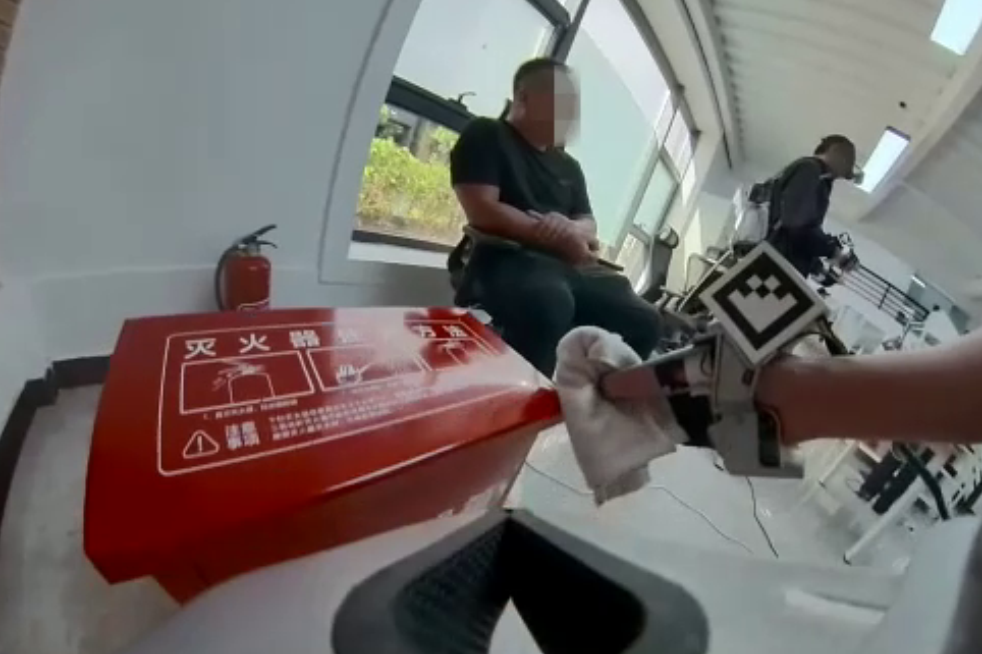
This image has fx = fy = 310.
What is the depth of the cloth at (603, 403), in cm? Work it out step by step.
Actual size ~ 16.0 cm
Edges: (565, 336), (647, 479)
Size in the image = sqrt((647 - 565)**2 + (479 - 336)**2) = 165 px
Distance = focal length * actual size / size in the image = 310 * 16.0 / 165 = 30.1 cm
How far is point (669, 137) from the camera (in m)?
2.562
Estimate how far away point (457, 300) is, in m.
1.016
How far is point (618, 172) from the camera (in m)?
2.334
